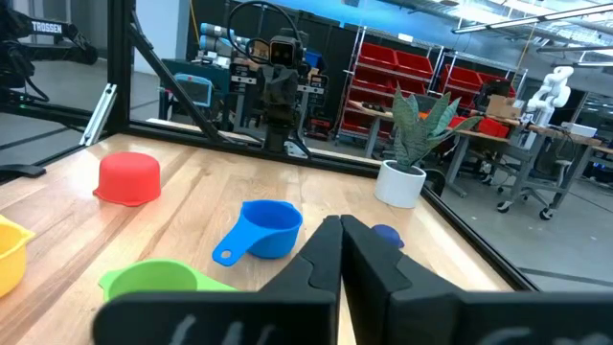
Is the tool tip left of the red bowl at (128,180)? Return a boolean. false
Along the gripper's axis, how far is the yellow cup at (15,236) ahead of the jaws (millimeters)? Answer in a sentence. Projected onto the approach axis, the distance from the fingertips to the yellow cup at (15,236) comes to 140 millimeters.
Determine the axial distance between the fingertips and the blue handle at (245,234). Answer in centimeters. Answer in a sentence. The fingertips would draw even with the blue handle at (245,234) after a forward move of 20.4 centimeters.
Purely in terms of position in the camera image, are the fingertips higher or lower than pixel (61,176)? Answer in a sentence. The fingertips are lower in the camera image.
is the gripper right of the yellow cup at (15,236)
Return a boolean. true
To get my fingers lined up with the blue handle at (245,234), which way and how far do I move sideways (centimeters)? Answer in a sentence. The lateral move that lines the hand up with the blue handle at (245,234) is 8.0 centimeters left.
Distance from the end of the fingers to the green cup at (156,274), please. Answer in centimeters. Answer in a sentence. The separation between the fingertips and the green cup at (156,274) measures 23.7 centimeters.
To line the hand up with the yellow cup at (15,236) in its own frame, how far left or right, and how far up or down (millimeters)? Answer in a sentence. To line the gripper up with the yellow cup at (15,236) in its own frame, it should move 271 millimeters left and 92 millimeters down.
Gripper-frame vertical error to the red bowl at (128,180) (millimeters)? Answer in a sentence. The gripper's vertical error to the red bowl at (128,180), expressed in its own frame, is 101 millimeters down.
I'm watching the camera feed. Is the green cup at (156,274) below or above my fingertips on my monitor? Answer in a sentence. The green cup at (156,274) appears below the fingertips in the 2D image.
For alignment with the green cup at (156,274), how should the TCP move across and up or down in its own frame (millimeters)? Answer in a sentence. The in-plane displacement from the gripper axis to the green cup at (156,274) amounts to 148 millimeters left and 128 millimeters down.
